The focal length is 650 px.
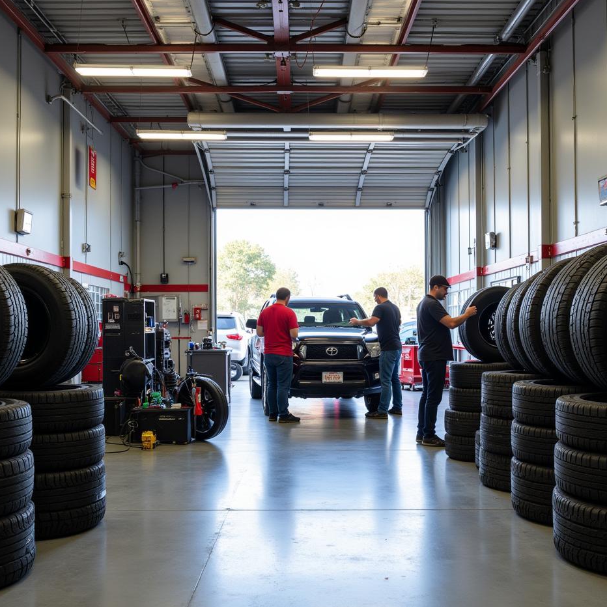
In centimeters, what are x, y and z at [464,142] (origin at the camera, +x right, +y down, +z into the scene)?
(331, -329, 1330)

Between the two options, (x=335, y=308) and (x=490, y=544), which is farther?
(x=335, y=308)

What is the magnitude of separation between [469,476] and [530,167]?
22.4 feet

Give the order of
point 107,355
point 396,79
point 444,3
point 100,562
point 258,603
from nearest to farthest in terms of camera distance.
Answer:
point 258,603 → point 100,562 → point 107,355 → point 444,3 → point 396,79

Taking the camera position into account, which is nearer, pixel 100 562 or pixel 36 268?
pixel 100 562

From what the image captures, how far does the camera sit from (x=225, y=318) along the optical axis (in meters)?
17.5

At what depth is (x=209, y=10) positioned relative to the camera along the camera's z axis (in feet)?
30.5

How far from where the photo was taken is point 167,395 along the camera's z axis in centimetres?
753

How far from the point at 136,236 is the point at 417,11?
31.0 ft

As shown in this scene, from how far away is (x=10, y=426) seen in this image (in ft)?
9.81

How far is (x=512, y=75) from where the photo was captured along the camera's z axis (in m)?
11.3

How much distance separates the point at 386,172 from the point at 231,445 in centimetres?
1038

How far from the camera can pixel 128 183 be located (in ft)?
52.4

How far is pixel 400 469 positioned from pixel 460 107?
10.4 meters

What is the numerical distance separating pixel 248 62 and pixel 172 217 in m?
6.11

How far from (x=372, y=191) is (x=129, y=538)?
1370 centimetres

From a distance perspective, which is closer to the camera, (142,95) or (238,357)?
(142,95)

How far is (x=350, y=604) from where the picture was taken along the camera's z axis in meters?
2.70

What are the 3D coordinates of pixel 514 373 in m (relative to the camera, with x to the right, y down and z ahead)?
(1.57, 0.52, 4.79)

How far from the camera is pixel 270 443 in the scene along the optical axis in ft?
22.1

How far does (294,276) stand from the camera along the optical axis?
43677mm

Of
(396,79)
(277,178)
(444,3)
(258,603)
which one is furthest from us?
(277,178)

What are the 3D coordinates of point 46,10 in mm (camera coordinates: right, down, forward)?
(-3789, -4326, 9598)
